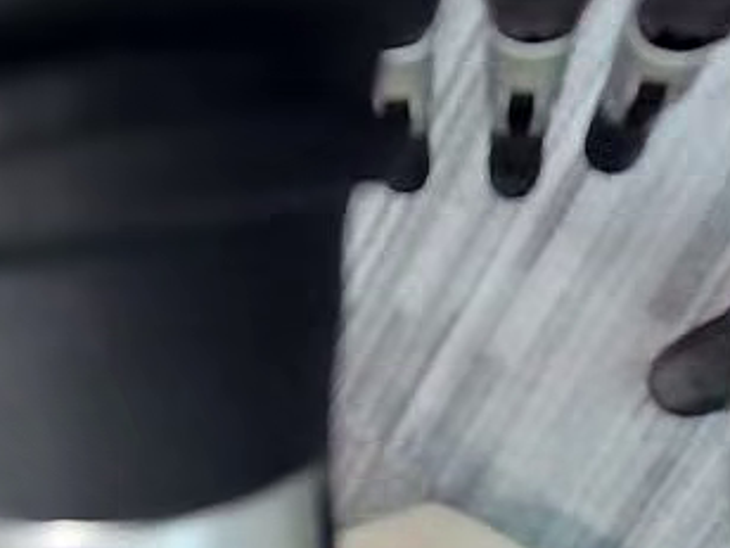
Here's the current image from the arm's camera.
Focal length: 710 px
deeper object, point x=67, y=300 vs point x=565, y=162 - point x=565, y=162
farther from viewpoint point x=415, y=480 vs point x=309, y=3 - point x=415, y=480
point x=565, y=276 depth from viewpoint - 24 inches
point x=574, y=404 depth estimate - 23 inches
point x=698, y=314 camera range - 22 inches
